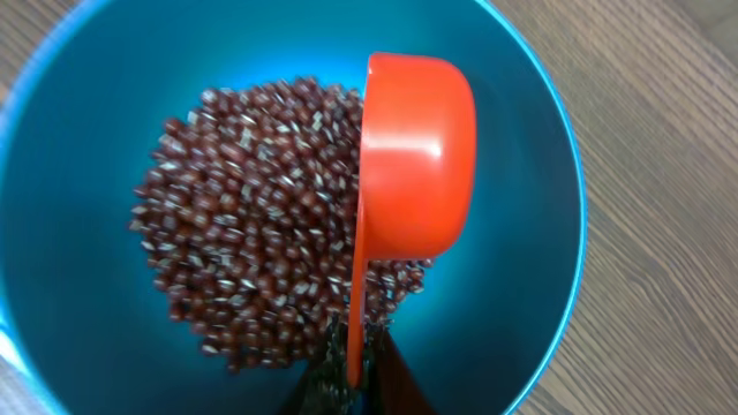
Is the scoop at a distance of less than 0.95 in from the tips of the gripper fingers?
No.
How much should the hand move in the plane perpendicular to the gripper's axis to point right at the bowl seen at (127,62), in inches? Leave out the unit. Count right and down as positive.
(-3.1, -2.5)
What is the depth gap between the gripper fingertips and the bowl, along the approach direction only, in inches? Leave out the unit.
2.3
